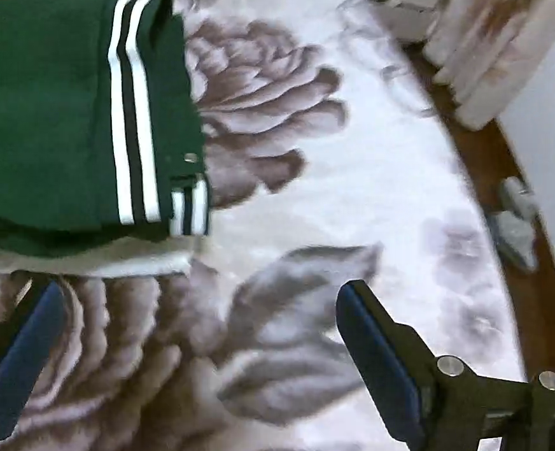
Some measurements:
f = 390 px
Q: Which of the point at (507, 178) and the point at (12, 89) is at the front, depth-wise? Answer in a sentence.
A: Of the point at (507, 178) and the point at (12, 89), the shallower in depth is the point at (12, 89).
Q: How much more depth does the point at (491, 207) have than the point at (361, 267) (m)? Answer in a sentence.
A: The additional distance from the camera to the point at (491, 207), beyond the point at (361, 267), is 0.820 m.
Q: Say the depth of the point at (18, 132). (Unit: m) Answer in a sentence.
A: Along the camera's viewing axis, the point at (18, 132) is 0.274 m out.
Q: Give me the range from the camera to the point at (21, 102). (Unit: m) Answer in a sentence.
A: In this image, the depth of the point at (21, 102) is roughly 0.280 m.
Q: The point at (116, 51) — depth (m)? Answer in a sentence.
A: The z-distance from the camera to the point at (116, 51) is 0.326 m.
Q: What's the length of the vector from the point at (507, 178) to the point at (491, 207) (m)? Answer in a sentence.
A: Going straight from the point at (507, 178) to the point at (491, 207) covers 0.198 m.
